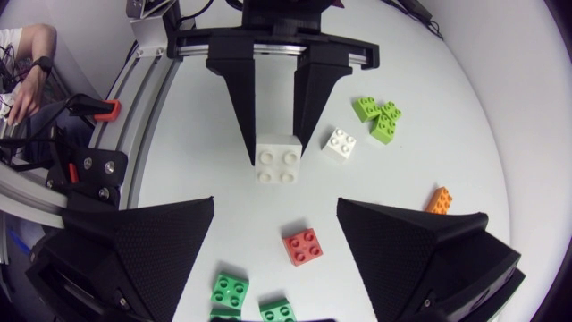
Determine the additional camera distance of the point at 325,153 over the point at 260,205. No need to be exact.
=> Around 36mm deeper.
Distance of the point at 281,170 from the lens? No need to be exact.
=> I'd say 138mm.
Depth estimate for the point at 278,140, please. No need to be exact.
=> Around 140mm.
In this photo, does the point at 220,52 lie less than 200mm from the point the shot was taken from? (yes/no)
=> yes
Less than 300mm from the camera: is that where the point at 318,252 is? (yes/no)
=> yes
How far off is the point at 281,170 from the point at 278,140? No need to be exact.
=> roughly 20mm
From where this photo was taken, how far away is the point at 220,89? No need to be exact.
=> Its depth is about 270mm.
